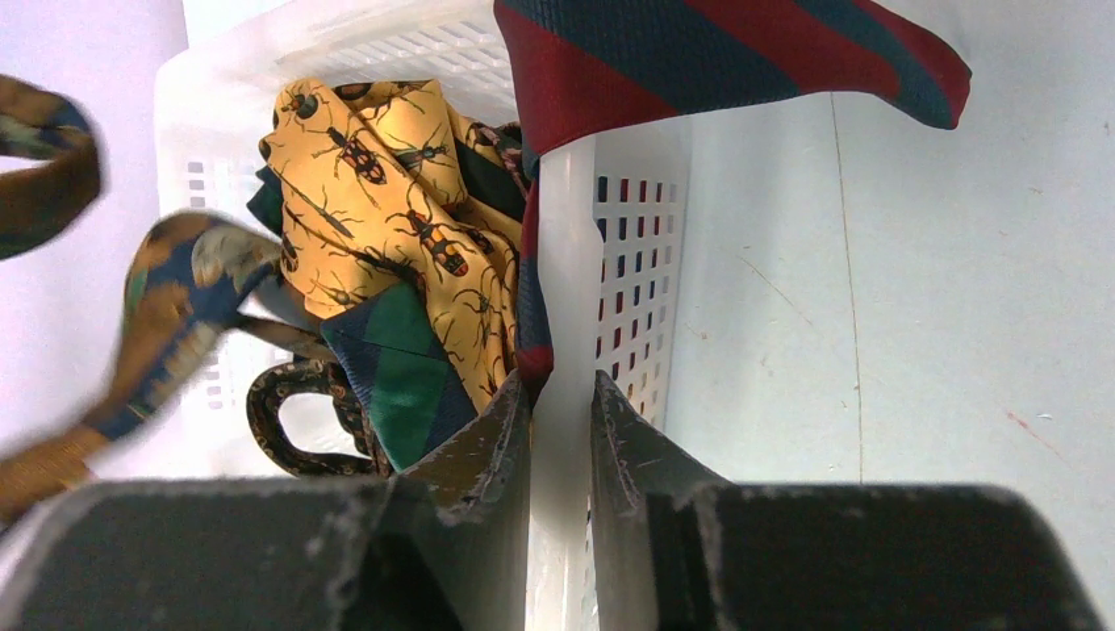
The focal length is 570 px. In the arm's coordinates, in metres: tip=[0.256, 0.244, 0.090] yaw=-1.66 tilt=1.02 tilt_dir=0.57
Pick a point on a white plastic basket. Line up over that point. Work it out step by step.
White plastic basket: at (358, 40)
Spot straight below the gripper: (647, 360)
Gap right in the image ≈ -0.087 m
Gap up in the image ≈ 0.106 m
Image right, in the arm's axes = (cos(yaw), sin(yaw)) = (cos(-1.66), sin(-1.66)) = (-0.089, -0.996)
Image up, in the arm's axes = (-sin(yaw), cos(yaw)) = (0.996, -0.089)
Move = gap right · image right + gap up · image up = -0.087 · (-0.089, -0.996) + 0.106 · (0.996, -0.089) = (0.113, 0.077) m
Target = tip + move = (0.256, 0.244) + (0.113, 0.077) = (0.369, 0.321) m
Distance to move = √(0.113² + 0.077²) = 0.137 m
Already lined up (within 0.02 m)? 0.137 ≥ 0.02, so no
